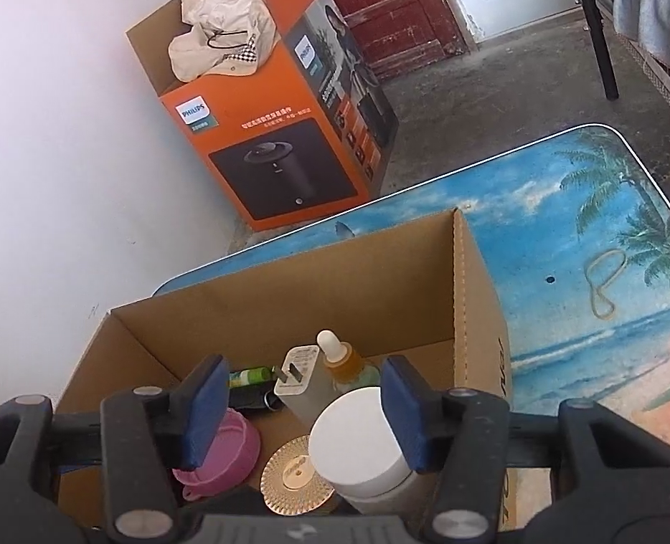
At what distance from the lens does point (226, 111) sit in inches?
54.15

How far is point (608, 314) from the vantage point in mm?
342

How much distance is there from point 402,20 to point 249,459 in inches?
74.72

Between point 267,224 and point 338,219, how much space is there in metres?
1.090

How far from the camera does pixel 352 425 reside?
0.243 m

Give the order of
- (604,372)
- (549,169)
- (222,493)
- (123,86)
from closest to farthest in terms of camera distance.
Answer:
(604,372)
(222,493)
(549,169)
(123,86)

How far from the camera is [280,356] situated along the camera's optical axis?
44.2 centimetres

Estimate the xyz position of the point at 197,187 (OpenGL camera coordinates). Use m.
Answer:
(-0.421, 0.260, -1.601)

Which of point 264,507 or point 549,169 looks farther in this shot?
point 549,169

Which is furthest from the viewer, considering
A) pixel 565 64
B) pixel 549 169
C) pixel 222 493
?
pixel 565 64

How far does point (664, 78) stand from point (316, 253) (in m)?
0.740

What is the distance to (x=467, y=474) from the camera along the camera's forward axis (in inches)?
2.77

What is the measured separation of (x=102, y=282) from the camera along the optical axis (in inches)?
47.15

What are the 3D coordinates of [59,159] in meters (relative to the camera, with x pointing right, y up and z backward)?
(-0.658, 0.265, -1.145)

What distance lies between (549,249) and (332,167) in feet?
3.532

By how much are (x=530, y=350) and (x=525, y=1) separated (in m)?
1.836

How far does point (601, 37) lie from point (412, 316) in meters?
1.207

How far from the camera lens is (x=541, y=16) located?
1.762 metres

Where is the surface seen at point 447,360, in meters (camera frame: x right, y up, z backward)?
(0.082, -0.065, -0.385)

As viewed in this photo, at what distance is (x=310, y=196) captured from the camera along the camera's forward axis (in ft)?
5.032

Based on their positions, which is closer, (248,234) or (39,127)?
(39,127)

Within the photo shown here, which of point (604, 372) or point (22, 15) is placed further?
point (22, 15)

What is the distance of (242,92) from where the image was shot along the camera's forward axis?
1.315 metres
